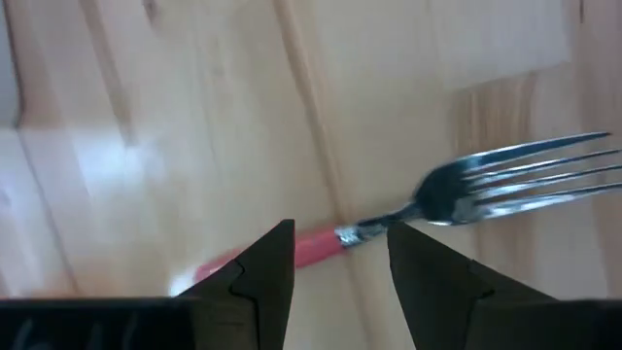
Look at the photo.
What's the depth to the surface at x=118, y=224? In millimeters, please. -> I'd say 200 mm.
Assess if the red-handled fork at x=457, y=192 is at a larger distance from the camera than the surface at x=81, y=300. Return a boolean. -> true
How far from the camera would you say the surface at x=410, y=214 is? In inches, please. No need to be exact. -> 5 in from the camera.
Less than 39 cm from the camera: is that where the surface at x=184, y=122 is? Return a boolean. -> true
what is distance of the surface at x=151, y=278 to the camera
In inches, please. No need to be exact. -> It's about 8 in away.
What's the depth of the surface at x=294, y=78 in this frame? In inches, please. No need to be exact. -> Around 6 in.
